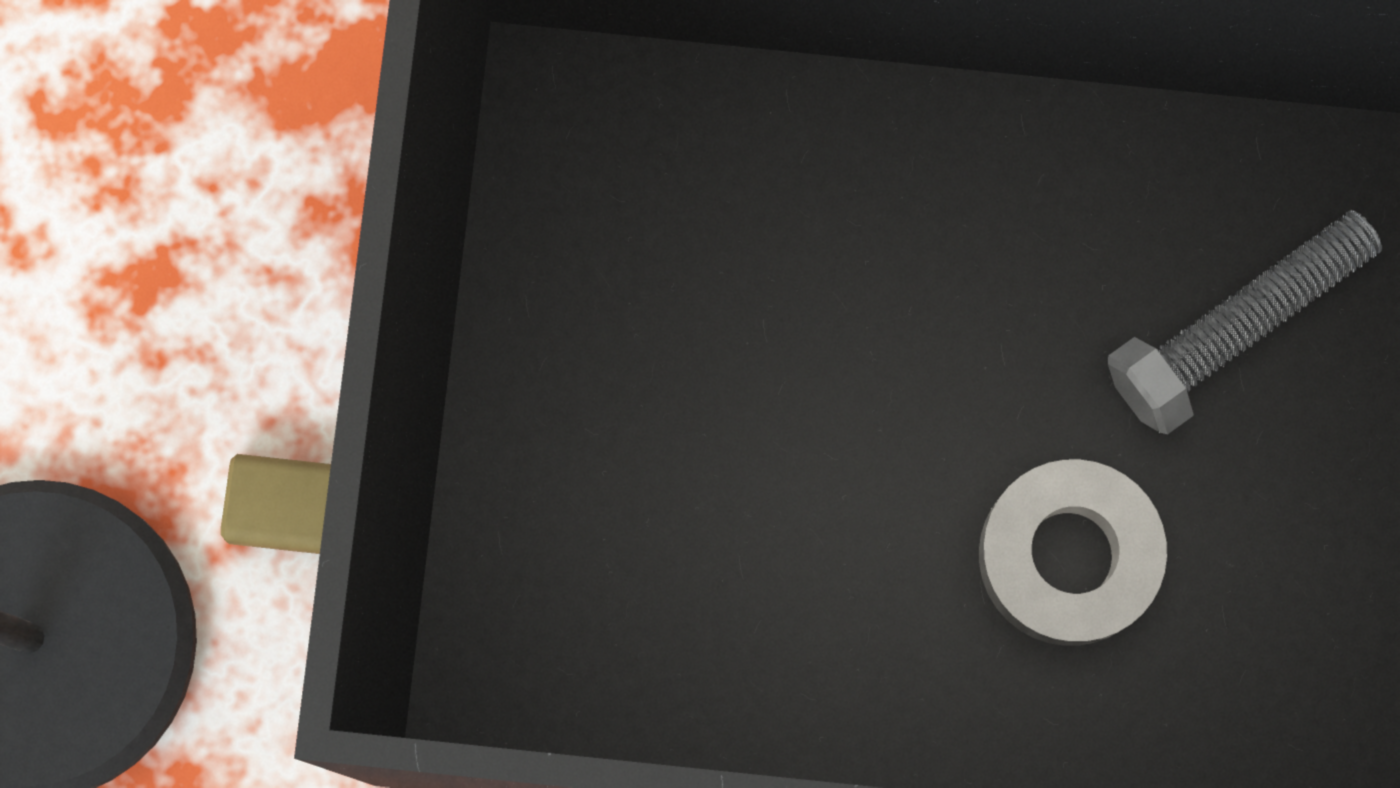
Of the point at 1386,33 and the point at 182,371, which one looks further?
the point at 182,371

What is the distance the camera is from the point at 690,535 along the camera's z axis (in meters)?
1.067

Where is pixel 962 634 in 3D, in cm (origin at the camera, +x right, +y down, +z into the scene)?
(9.6, 8.8, 106.1)

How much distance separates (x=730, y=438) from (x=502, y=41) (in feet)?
0.575

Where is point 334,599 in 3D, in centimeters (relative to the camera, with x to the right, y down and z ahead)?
(-10.7, 6.0, 84.5)

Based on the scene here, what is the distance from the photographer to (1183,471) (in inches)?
42.19

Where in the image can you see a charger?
(275,503)

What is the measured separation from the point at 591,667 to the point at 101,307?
229 millimetres

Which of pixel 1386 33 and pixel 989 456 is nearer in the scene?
pixel 1386 33

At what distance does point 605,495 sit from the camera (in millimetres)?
1069

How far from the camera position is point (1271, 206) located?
3.573 ft

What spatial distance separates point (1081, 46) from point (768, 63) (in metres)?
0.121

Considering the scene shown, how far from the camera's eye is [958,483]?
3.512 ft

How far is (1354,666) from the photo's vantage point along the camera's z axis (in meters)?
1.060

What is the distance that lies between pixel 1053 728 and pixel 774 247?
0.676ft

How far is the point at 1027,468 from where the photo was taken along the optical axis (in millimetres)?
1072

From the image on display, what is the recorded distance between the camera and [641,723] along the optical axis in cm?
105.5
